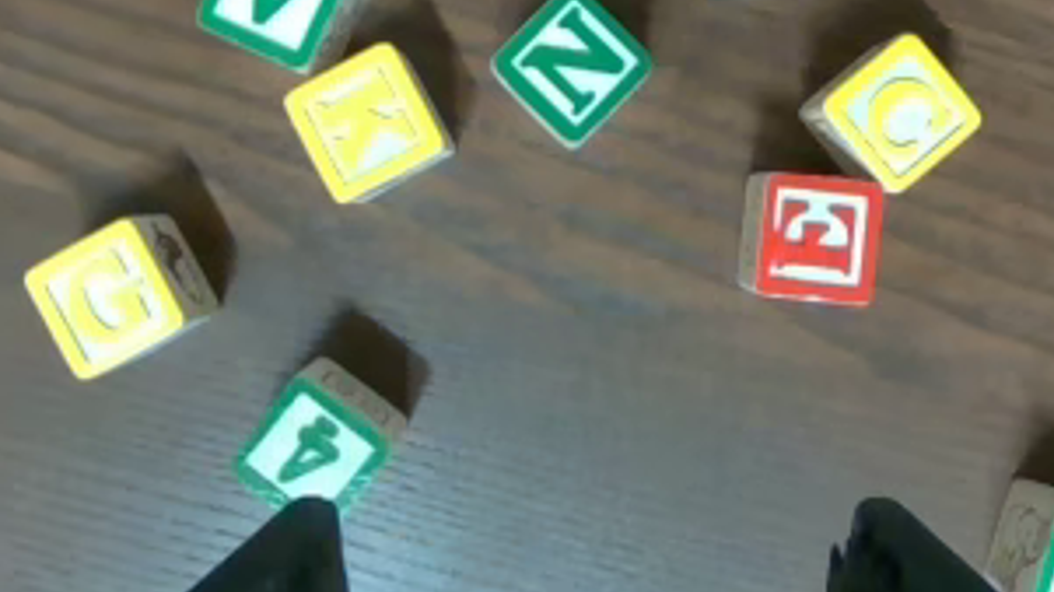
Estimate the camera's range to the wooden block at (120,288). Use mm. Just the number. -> 274
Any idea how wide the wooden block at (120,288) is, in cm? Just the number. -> 3.8
